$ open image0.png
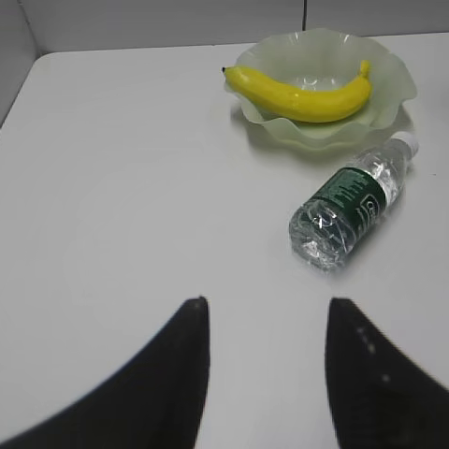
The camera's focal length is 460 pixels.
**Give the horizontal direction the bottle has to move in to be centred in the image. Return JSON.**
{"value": "left"}

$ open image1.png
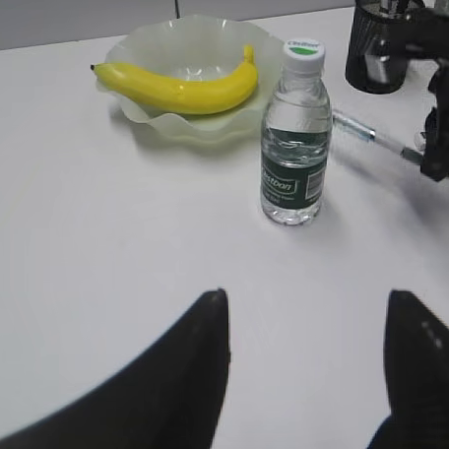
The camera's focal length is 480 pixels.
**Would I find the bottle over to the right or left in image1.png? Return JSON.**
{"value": "right"}

